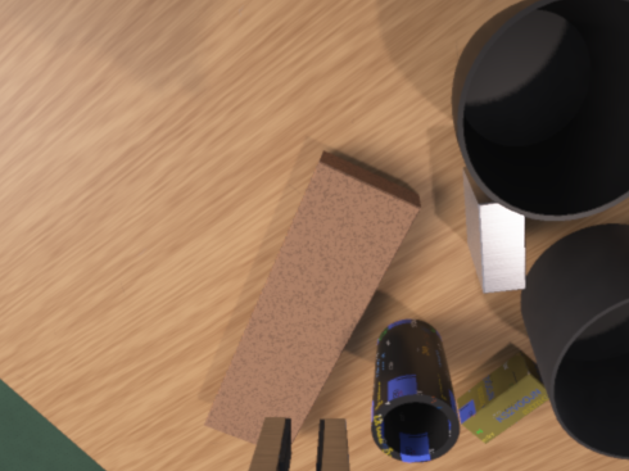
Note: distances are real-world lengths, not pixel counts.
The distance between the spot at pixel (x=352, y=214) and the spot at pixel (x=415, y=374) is 0.090 meters.
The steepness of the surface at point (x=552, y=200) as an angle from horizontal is 88 deg.
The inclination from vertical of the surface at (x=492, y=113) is 90 deg.
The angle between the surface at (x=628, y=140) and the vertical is 4 deg.
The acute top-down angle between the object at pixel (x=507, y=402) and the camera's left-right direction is 49 deg.
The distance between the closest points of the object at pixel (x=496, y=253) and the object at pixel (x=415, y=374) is 0.055 meters.
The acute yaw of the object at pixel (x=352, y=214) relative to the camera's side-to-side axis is 67 deg.
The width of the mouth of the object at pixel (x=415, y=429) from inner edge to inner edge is 0.036 meters.
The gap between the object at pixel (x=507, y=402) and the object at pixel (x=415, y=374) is 0.029 meters.
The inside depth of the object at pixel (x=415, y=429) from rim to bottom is 0.072 meters.
